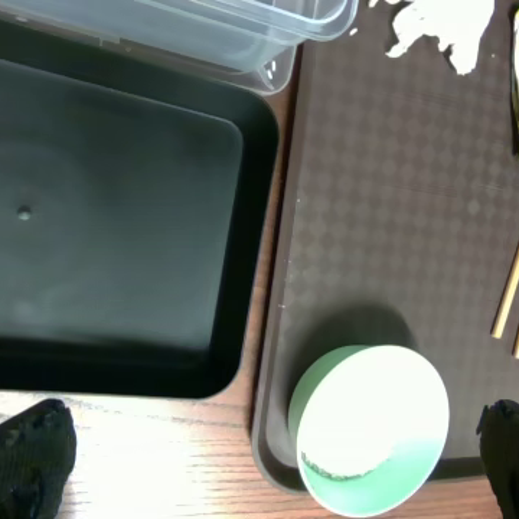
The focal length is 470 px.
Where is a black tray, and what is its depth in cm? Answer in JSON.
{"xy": [43, 170], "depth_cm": 27.3}
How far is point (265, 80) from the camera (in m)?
0.314
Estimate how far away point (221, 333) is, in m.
0.309
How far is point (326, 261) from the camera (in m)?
0.344
